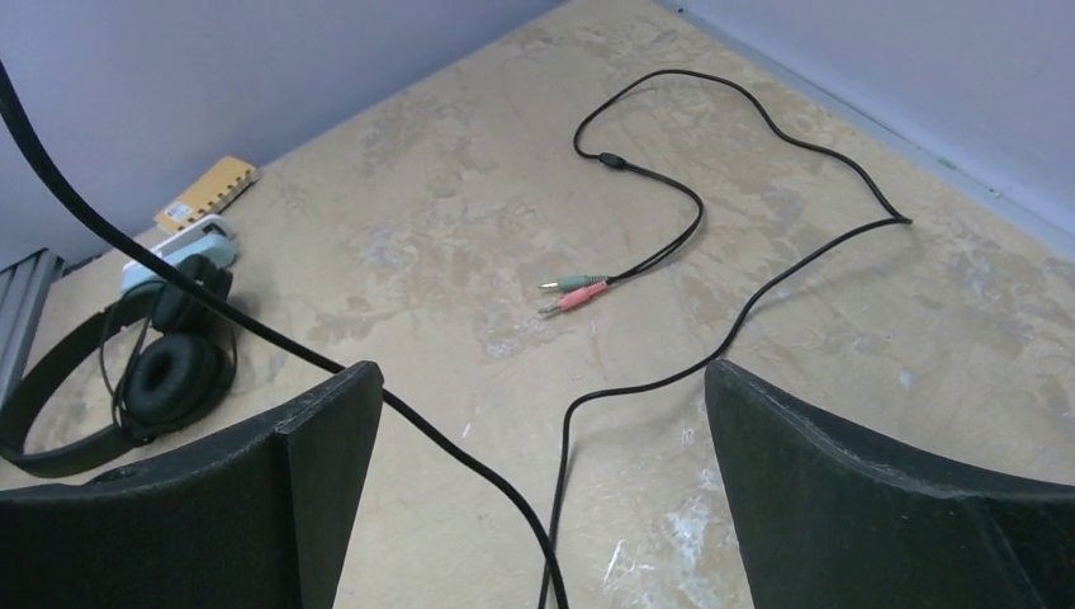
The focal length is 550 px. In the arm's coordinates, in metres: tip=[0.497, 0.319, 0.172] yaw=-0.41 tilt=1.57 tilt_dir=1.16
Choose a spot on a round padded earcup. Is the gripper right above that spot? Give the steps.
Round padded earcup: at (173, 377)
Spot straight below the gripper: (637, 538)
Error right in the image ≈ -0.307 m
Error up in the image ≈ 0.123 m
Image right, in the arm's axes = (cos(yaw), sin(yaw)) = (cos(-0.41), sin(-0.41)) = (0.917, -0.399)
Image up, in the arm's axes = (-sin(yaw), cos(yaw)) = (0.399, 0.917)
Move = error right × image right + error up × image up = -0.307 × (0.917, -0.399) + 0.123 × (0.399, 0.917) = (-0.232, 0.235) m
Goal = tip + move = (0.497, 0.319) + (-0.232, 0.235) = (0.265, 0.554) m
Length of the move = √((-0.232)² + 0.235²) = 0.330 m
Lined up (within 0.02 m)? 0.330 ≥ 0.02, so no
